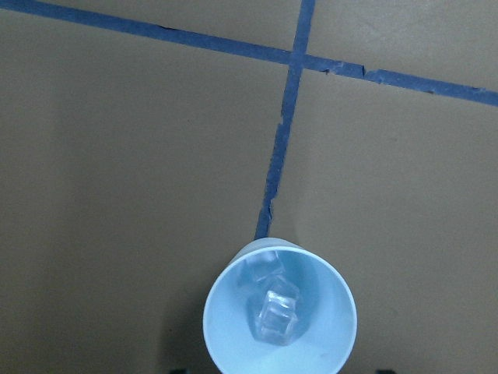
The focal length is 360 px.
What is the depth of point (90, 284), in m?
0.262
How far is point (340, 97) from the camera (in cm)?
25.7
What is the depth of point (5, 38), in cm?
25.7
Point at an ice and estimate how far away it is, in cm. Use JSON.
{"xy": [265, 264], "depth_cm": 25.7}
